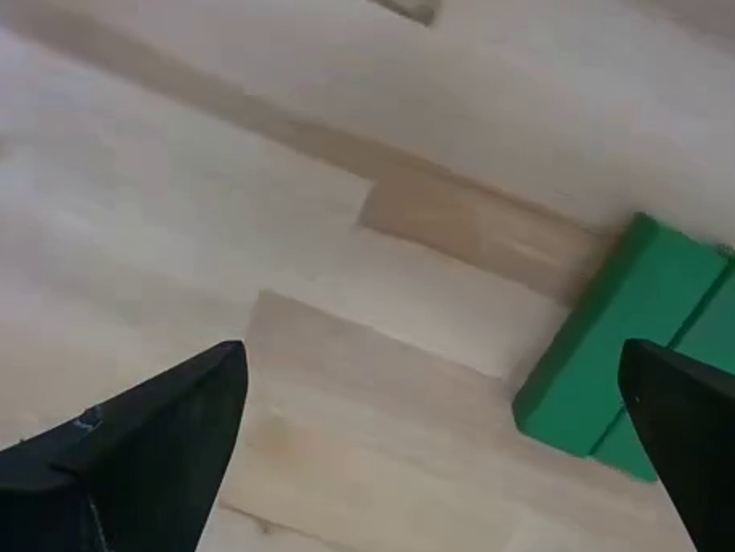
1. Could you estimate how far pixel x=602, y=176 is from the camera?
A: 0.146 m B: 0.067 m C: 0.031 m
A
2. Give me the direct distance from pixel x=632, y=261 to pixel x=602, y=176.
0.026 m
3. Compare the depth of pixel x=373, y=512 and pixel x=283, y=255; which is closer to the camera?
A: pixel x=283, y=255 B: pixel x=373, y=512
A
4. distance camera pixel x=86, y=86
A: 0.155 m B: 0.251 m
A
